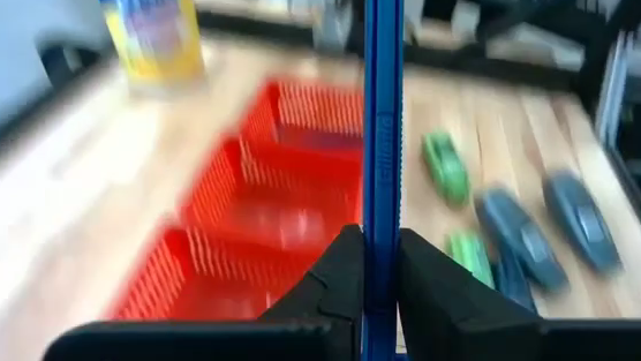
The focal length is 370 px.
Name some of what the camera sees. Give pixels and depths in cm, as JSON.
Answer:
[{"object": "thin blue razor", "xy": [383, 104], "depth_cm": 9.4}]

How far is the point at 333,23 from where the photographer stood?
0.591 meters

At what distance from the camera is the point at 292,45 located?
63.8 cm

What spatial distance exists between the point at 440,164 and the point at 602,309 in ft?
0.693

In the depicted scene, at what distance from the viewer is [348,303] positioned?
63mm

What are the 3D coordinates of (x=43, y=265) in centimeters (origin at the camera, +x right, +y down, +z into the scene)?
(-24.3, 7.5, 34.1)

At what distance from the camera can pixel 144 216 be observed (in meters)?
0.384

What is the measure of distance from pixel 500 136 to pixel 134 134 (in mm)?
481

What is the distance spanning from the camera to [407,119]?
0.522 metres

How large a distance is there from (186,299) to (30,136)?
29.9 centimetres

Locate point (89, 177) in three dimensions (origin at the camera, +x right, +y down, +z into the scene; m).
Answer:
(-0.248, -0.004, 0.414)

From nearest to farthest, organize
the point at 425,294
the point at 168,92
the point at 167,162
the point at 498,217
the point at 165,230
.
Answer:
the point at 425,294 → the point at 165,230 → the point at 498,217 → the point at 167,162 → the point at 168,92

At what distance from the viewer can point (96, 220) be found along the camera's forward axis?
1.235 ft

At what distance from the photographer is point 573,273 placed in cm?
36.1

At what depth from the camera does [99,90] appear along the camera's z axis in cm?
52.1

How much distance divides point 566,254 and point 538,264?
0.067m

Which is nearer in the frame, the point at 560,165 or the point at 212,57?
the point at 560,165

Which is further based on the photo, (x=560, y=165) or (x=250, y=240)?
(x=560, y=165)
